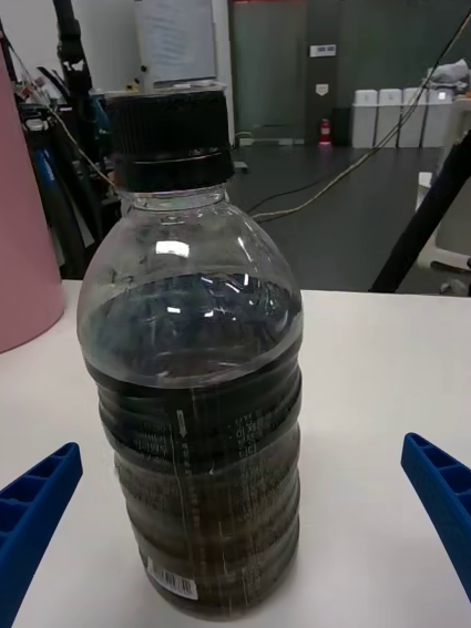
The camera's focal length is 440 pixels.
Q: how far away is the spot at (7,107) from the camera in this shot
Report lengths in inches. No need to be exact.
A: 13
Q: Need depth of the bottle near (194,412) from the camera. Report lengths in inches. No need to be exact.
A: 4
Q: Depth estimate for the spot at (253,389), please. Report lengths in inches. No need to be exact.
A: 5
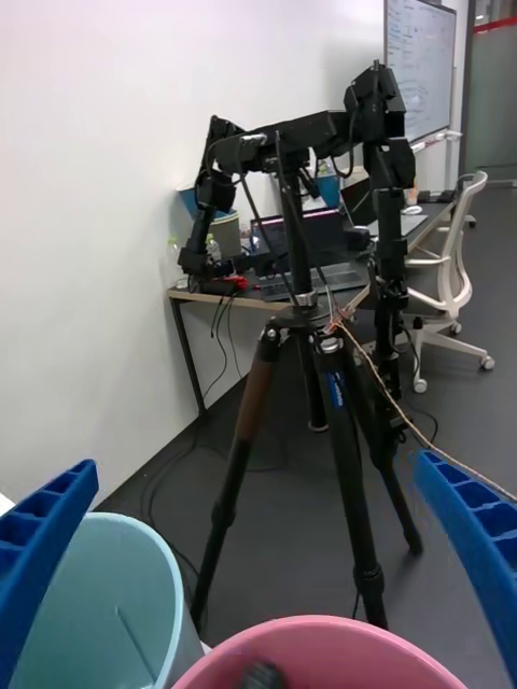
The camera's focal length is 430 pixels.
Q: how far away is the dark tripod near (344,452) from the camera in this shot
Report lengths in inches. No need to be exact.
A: 27
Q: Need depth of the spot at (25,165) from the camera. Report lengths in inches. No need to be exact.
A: 49
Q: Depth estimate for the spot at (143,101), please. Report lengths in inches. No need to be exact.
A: 61
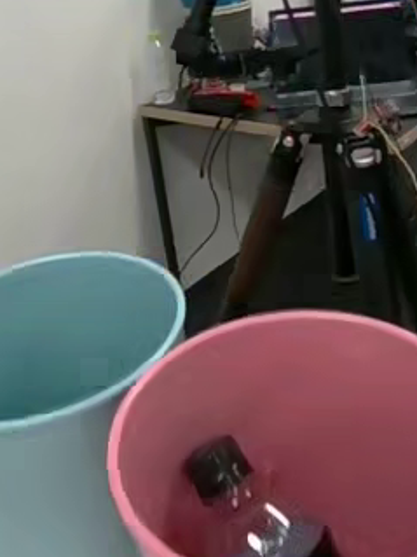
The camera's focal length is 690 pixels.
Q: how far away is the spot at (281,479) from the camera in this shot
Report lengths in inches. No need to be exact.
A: 17
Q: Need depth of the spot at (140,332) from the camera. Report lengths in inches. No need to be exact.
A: 18
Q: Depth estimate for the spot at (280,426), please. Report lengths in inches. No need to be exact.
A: 16
